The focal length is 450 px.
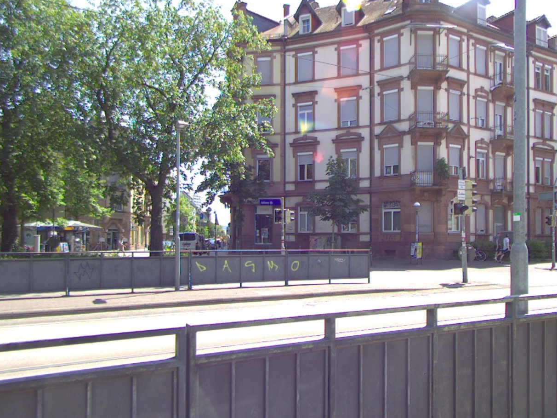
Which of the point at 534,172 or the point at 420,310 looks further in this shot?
the point at 534,172

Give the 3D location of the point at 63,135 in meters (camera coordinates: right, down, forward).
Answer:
(-9.04, -2.95, 19.59)

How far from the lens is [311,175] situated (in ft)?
110

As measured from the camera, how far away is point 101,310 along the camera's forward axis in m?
8.79

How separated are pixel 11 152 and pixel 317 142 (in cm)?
2060

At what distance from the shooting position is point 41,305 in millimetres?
8602

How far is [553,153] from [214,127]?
31.7 metres

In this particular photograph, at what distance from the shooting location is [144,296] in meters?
9.97

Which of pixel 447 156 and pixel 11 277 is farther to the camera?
pixel 447 156

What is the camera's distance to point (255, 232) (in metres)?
42.6

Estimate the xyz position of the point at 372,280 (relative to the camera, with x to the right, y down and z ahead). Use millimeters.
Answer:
(2861, 2103, 13654)

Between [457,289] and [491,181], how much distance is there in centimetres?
2334

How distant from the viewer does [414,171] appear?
30.1m

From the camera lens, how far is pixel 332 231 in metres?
32.6

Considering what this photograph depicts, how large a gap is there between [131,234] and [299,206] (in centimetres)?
4285

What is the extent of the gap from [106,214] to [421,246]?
47881 mm

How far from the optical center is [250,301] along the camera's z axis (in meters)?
10.0

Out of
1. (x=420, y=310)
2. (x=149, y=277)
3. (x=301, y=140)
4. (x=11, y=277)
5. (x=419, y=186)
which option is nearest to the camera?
(x=420, y=310)

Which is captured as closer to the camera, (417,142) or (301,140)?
(417,142)

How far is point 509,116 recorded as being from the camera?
3.11 m

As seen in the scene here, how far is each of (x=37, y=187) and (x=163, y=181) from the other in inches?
202

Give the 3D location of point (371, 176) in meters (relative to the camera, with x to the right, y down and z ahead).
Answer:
(6.51, -2.17, 31.60)

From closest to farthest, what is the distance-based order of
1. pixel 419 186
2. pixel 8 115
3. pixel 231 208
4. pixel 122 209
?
pixel 8 115 < pixel 419 186 < pixel 231 208 < pixel 122 209
